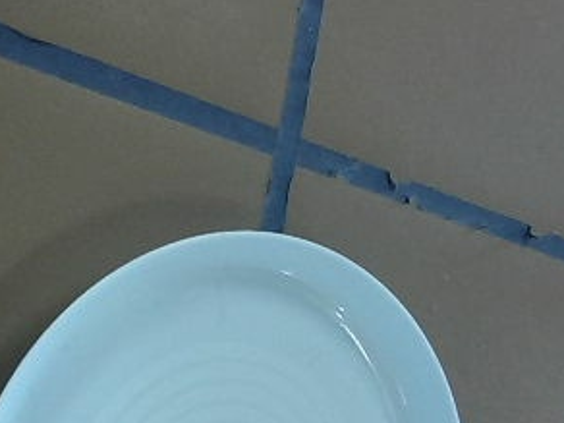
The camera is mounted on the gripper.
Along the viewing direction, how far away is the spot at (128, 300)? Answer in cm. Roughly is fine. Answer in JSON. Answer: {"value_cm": 27}
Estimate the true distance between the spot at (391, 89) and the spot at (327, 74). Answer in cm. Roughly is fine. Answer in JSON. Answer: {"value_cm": 3}
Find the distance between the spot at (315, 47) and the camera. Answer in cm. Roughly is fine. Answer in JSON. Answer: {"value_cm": 33}
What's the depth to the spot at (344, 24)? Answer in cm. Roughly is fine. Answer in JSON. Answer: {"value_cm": 34}
